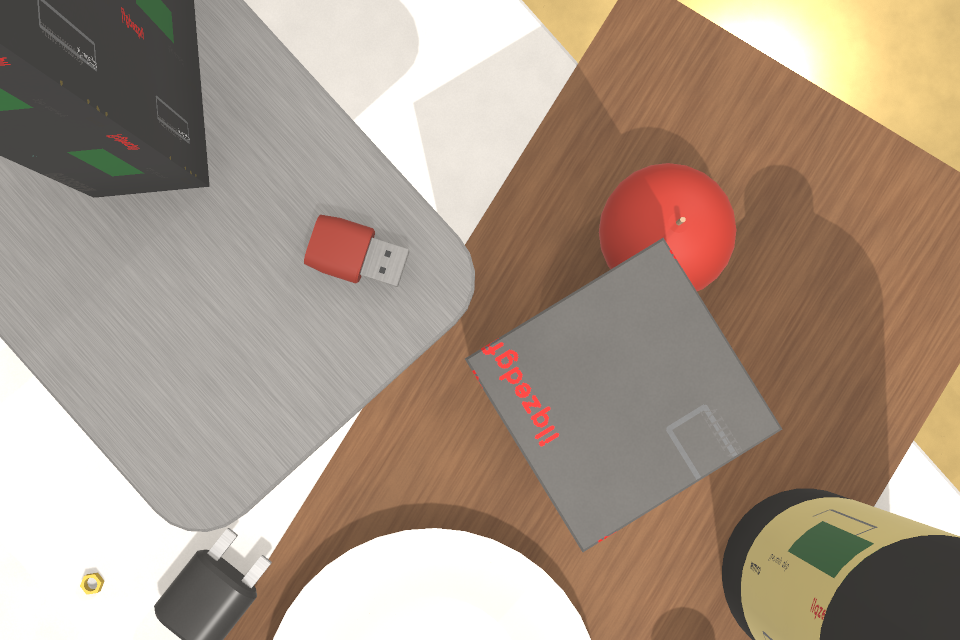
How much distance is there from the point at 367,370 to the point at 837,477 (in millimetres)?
316

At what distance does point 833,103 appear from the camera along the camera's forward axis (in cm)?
55.3

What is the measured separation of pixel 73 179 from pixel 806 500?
36.4cm

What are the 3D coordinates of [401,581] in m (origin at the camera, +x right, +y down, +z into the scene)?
(-0.040, 0.132, 0.532)

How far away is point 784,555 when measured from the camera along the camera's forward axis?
455 mm

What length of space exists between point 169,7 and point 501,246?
0.27m

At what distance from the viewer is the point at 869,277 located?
549 millimetres

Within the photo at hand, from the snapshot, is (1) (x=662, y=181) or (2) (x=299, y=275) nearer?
(2) (x=299, y=275)

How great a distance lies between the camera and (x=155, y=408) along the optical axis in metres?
0.33

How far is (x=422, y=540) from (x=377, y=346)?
0.22 metres

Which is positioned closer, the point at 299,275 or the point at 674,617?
the point at 299,275

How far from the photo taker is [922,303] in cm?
54.8

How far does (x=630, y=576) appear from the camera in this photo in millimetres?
541

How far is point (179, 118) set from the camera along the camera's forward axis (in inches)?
11.81

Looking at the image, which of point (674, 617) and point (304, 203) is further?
point (674, 617)

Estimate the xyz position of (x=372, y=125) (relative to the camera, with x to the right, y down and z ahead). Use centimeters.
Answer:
(-5.7, -10.2, 55.3)

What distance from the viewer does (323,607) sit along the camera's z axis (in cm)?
52.6
